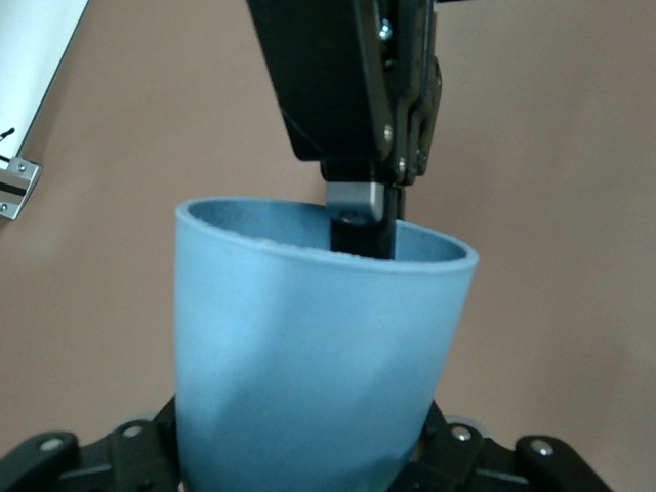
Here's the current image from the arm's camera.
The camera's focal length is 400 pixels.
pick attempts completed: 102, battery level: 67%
Of pixel [597, 34] and the cup at pixel [309, 338], which has the smaller depth?

the cup at pixel [309, 338]

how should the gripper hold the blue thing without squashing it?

pinch it gently by the wall near the rim and keep the grip light so it doesn't bend.

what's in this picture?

a light blue cup sits in front of a plain brownish surface, with black mechanical parts reaching into it from above and more showing at the bottom.

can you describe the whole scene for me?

a plain light blue, tapered cup fills the middle of the view, with a black mechanical part dipping into its open top. more black parts with round metal screws show on both sides near the bottom. the background is a smooth brownish surface, with a pale panel and a metal bracket in the upper left corner.

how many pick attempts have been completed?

102 pick attempts have been completed.

Who's farther from the camera here, pixel [65, 450] or pixel [396, 234]?

pixel [396, 234]

If you measured straight from the cup at pixel [309, 338] to pixel [65, 450] with a ruler, what would you get? Report lengths in inches.

about 2.8 in

Checking: how far is pixel [5, 338] from pixel [329, 323]? Report lengths in inches.

about 24.2 in

